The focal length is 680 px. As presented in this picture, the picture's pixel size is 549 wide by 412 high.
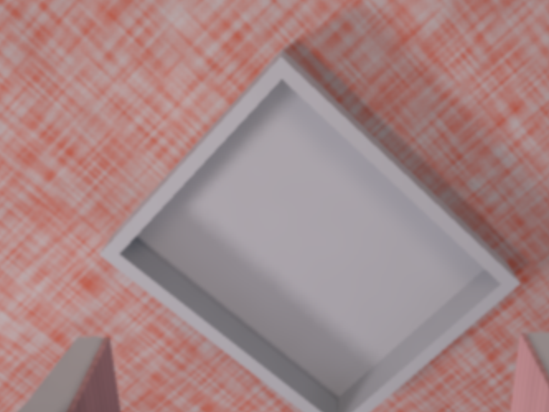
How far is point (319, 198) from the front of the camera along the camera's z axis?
1.249 ft

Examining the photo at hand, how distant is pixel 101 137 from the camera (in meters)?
0.376

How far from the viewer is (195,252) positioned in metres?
0.395

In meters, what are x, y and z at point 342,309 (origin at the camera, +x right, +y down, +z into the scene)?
(0.041, 0.062, 0.405)

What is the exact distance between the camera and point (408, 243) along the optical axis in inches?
15.29

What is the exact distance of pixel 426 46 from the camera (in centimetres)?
35.3

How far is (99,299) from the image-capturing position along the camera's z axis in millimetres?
411

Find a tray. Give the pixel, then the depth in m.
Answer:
[309, 251], 0.392 m

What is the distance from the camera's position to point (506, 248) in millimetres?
391

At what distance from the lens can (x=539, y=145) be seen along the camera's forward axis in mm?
369
